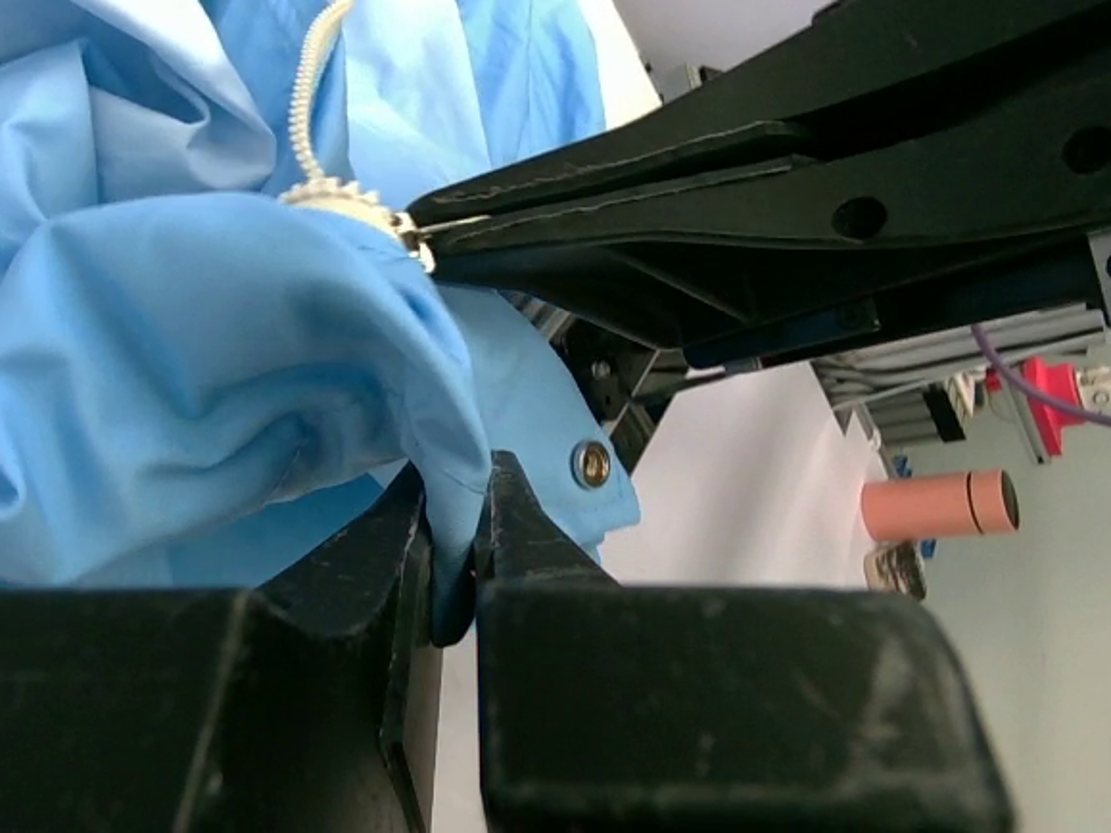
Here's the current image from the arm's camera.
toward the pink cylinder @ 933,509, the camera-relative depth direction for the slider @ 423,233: farther
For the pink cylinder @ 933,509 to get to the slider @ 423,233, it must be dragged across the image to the left.
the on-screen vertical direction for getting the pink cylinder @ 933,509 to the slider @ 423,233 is up
